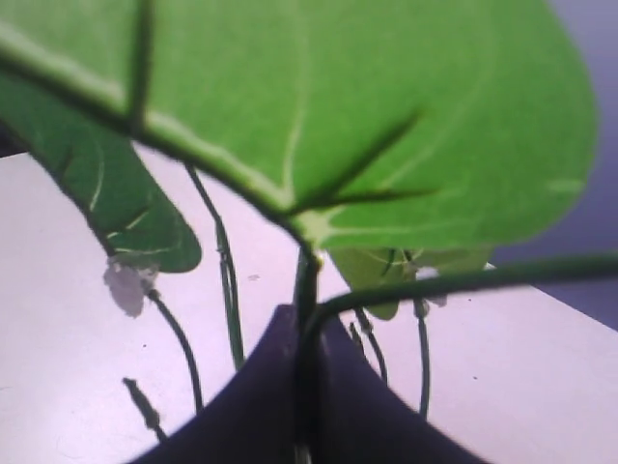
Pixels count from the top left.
Q: The spot at (x=174, y=328) and the spot at (x=15, y=387): which one is nearer to the camera?
A: The spot at (x=15, y=387)
Q: Which has the larger distance to the camera, the spot at (x=592, y=331) or the spot at (x=178, y=389)?
A: The spot at (x=592, y=331)
Q: Looking at this photo, what's the depth of the spot at (x=527, y=310) in millimeters?
A: 401 mm
Q: Checking: how far is the spot at (x=553, y=386) from my camera right now in millimeters?
A: 336 mm
Q: camera to the spot at (x=174, y=192) distance pls
Use millimeters.
A: 551 mm
